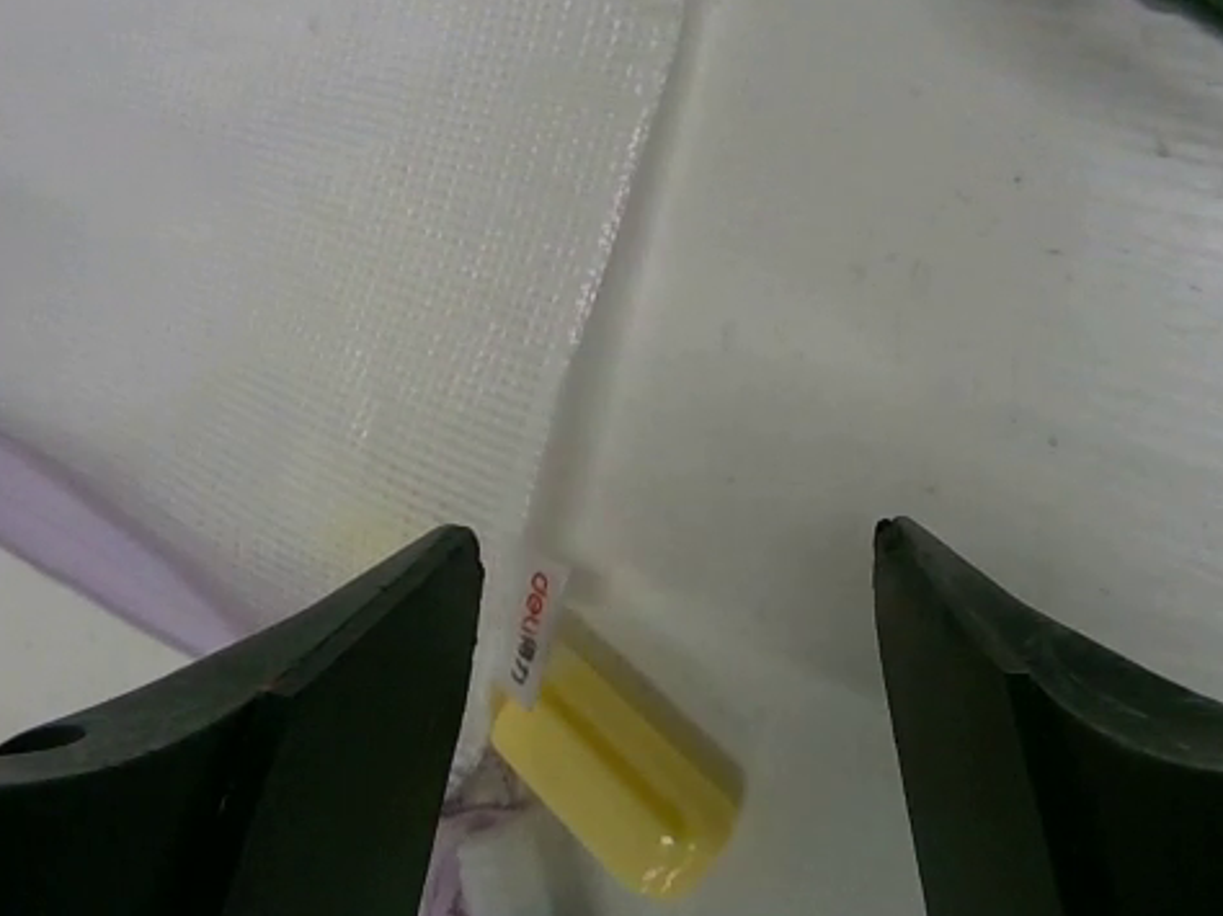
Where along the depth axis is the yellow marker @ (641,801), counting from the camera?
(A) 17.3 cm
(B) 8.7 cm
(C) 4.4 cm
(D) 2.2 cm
(A) 17.3 cm
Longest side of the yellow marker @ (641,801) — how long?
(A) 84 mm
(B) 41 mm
(B) 41 mm
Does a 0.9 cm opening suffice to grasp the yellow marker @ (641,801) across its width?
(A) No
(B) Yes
(A) No
